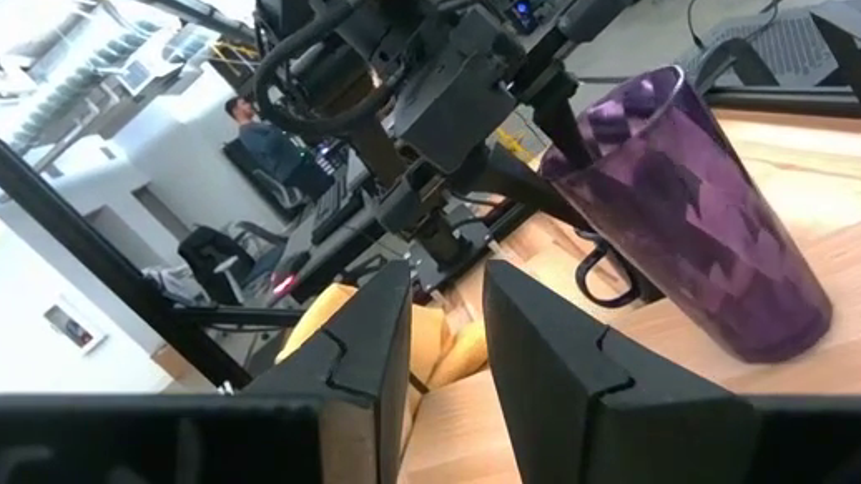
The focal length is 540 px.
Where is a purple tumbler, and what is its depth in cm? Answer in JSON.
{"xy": [707, 218], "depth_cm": 27.0}
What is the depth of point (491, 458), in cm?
39.2
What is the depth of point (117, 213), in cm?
471.1
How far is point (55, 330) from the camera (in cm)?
481.1
